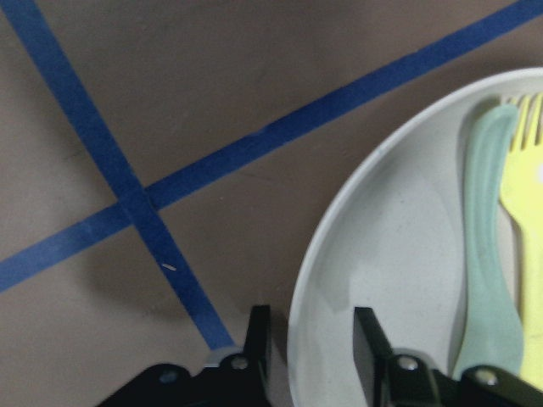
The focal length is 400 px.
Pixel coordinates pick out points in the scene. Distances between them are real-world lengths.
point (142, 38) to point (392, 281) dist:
15 centimetres
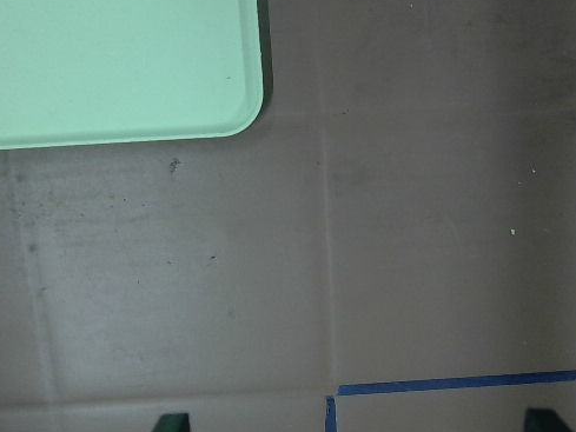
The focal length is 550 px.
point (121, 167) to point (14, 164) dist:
8 centimetres
